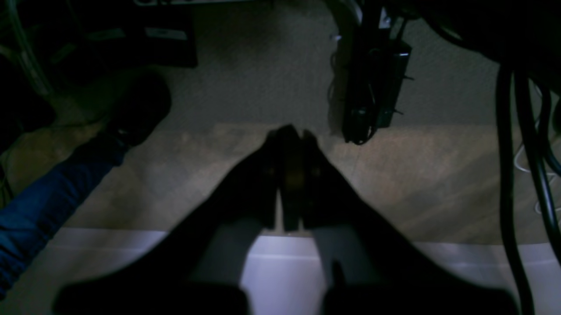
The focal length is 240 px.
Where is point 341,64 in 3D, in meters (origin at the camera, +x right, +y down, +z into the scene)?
(0.119, -0.200, 0.500)

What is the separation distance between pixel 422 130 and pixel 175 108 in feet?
2.058

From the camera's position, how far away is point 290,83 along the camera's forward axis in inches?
21.08

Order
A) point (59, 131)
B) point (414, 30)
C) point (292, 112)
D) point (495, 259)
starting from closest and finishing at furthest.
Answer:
point (414, 30) → point (292, 112) → point (59, 131) → point (495, 259)

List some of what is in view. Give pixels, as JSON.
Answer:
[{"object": "black power brick", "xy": [394, 85]}]

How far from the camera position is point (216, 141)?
653 mm

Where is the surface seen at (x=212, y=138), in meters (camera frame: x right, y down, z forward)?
(-0.195, -0.058, 0.645)

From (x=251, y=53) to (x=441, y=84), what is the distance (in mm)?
423

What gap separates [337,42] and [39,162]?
951 mm

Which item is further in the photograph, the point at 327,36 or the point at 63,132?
the point at 63,132

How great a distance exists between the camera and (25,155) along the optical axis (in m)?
0.727

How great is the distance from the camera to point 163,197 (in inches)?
31.91

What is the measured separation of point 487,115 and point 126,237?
1170 mm

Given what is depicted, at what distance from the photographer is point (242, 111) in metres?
0.591

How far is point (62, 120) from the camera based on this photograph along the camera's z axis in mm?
633

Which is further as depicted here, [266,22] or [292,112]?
[292,112]

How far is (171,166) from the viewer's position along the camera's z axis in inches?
28.31

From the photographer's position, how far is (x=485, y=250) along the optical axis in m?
0.905
